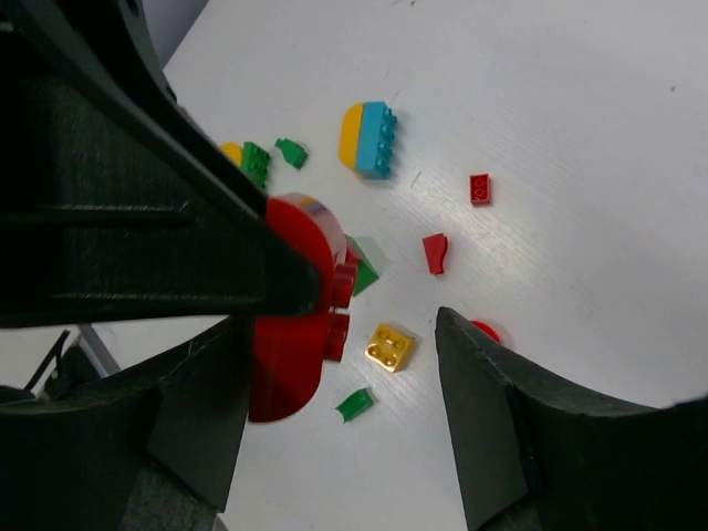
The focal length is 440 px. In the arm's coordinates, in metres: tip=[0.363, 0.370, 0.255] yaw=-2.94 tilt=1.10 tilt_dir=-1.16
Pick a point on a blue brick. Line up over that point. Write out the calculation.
Blue brick: at (374, 149)
Where the gripper would land: (346, 317)
Gap right in the picture ≈ -0.068 m, ignoring height (the point only appears right of the landing spot because of the viewpoint)
Gap up in the picture ≈ 0.161 m
Picture right, in the arm's axes = (cos(yaw), sin(yaw)) = (cos(-2.94), sin(-2.94)) = (-0.980, -0.200)
Picture up, in the arm's axes = (-sin(yaw), cos(yaw)) = (0.200, -0.980)
Move = gap right · picture right + gap up · picture up = -0.068 · (-0.980, -0.200) + 0.161 · (0.200, -0.980) = (0.099, -0.144) m
Goal = tip + move = (0.363, 0.370) + (0.099, -0.144) = (0.462, 0.226) m
Length of the move = √(0.099² + (-0.144)²) = 0.175 m
Lined up before moving (within 0.02 m)? 0.175 ≥ 0.02, so no
